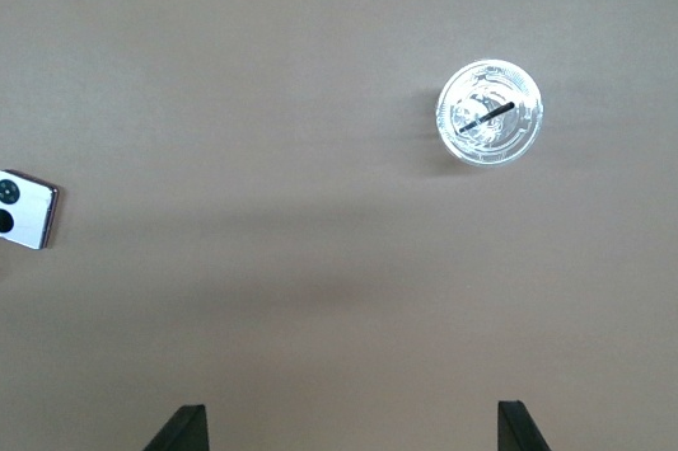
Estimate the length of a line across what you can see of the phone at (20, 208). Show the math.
Real size ≈ 8.8 cm
Edge pixels: (13, 241), (28, 175)
Size in the image = √((28 - 13)² + (241 - 175)²) = 68 px
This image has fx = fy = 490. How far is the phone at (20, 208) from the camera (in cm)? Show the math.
Distance from the camera = focal length · real size / size in the image = 490 · 8.8 / 68 = 63.4 cm
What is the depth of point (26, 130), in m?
0.617
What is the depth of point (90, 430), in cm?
69.7
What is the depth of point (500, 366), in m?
0.653
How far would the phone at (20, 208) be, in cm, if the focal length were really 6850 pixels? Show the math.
Distance from the camera = focal length · real size / size in the image = 6850 · 8.8 / 68 = 886.5 cm
